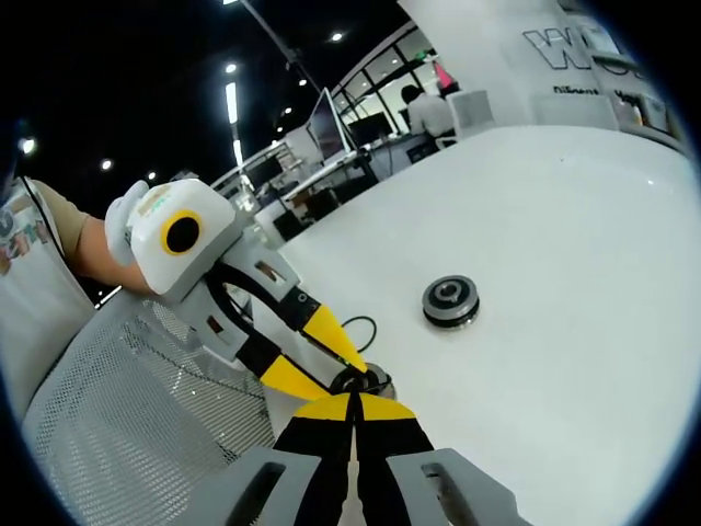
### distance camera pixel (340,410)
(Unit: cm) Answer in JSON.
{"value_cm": 8.7}

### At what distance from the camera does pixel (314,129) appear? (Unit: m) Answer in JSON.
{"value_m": 0.812}

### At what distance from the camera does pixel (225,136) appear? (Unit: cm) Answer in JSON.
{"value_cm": 296.3}

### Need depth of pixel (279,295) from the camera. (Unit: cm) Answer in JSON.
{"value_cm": 13.9}

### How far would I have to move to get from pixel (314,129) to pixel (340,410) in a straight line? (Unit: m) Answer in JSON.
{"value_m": 1.004}

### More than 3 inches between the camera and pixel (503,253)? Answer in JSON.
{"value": true}

